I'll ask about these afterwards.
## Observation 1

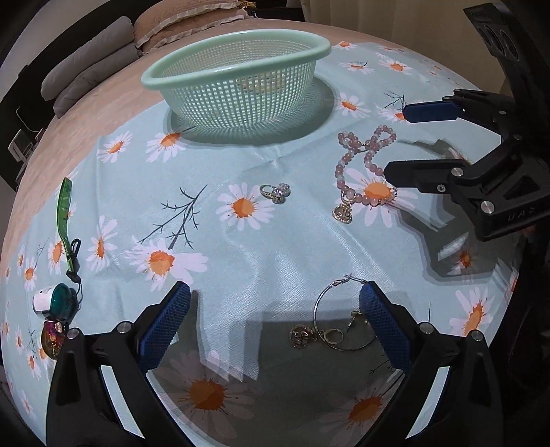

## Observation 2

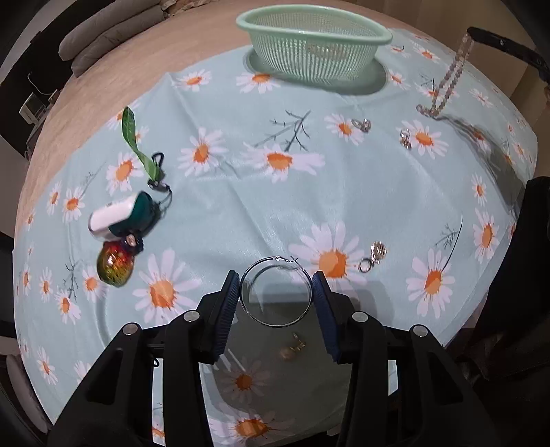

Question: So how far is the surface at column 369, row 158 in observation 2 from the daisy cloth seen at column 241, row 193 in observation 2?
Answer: roughly 11.9 cm

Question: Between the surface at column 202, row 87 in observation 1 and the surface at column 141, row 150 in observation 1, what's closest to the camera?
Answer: Pretty sure it's the surface at column 202, row 87 in observation 1.

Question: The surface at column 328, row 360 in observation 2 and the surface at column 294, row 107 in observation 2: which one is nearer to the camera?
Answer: The surface at column 328, row 360 in observation 2 is closest.

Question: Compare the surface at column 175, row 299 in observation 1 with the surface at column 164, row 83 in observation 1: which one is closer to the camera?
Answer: The surface at column 175, row 299 in observation 1.

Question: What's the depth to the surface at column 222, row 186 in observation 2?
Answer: Somewhere near 17.3 cm.

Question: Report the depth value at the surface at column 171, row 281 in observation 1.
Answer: 12.8 cm.

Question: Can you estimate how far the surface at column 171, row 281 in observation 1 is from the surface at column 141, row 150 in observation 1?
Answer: It's about 16.2 cm.

